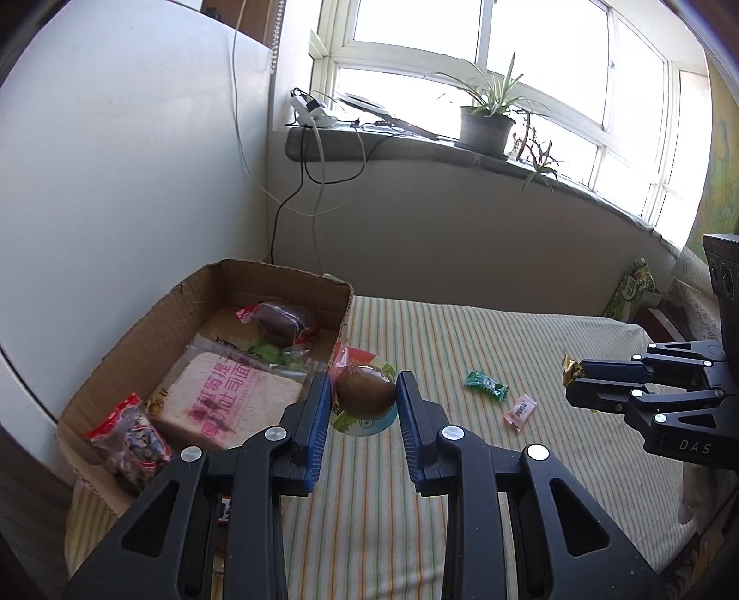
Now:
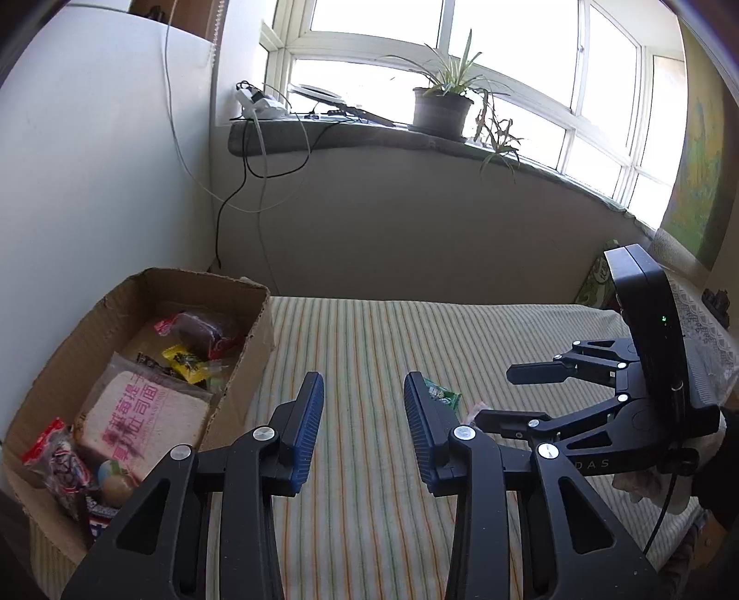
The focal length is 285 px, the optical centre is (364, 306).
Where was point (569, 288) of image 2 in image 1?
[597, 303]
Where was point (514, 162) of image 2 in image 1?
[553, 181]
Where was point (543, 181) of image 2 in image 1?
[578, 199]
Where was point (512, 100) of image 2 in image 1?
[549, 118]
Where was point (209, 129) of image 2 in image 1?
[266, 133]
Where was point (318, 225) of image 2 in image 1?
[369, 232]
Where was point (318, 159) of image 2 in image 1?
[373, 169]
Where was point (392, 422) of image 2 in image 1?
[453, 407]
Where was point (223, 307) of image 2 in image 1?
[301, 300]
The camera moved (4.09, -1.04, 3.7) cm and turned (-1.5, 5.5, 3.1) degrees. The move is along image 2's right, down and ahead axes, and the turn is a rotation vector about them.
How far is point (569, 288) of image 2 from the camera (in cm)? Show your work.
Same point in image 1: (597, 303)
Lens distortion: too large to triangulate
Estimated depth ≈ 81.5 cm
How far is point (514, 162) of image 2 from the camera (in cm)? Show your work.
Same point in image 1: (553, 181)
Lens distortion: too large to triangulate
Estimated depth ≈ 55.2 cm
